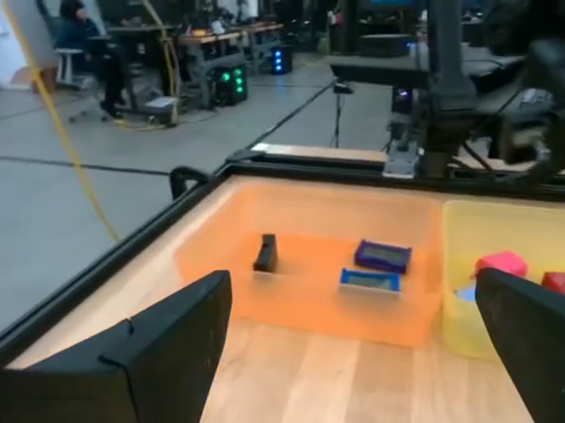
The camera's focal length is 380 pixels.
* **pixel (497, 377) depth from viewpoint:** 30cm
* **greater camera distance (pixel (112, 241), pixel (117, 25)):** Pixel (117, 25)
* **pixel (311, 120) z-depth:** 419cm
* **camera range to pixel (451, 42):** 53cm
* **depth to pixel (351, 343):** 34cm
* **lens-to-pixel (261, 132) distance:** 391cm
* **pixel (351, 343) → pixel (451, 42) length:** 45cm
